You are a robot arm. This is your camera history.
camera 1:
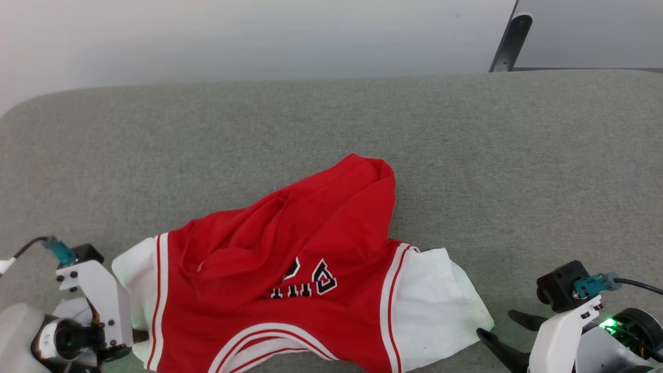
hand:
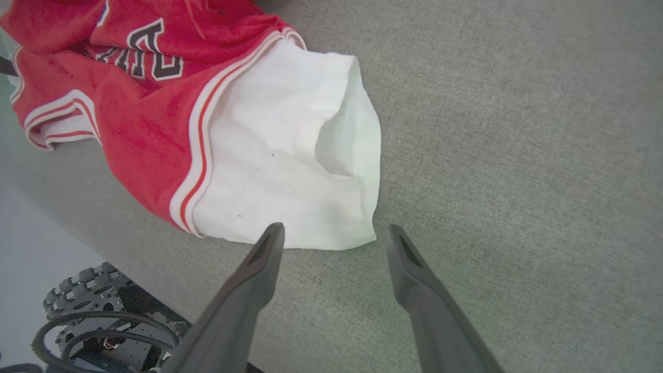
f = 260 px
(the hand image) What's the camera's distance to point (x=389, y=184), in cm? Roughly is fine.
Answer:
15 cm
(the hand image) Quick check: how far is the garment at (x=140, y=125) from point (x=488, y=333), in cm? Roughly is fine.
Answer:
25 cm
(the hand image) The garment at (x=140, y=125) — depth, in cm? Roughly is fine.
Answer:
17 cm
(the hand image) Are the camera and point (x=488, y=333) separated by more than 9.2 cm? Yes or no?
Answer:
yes
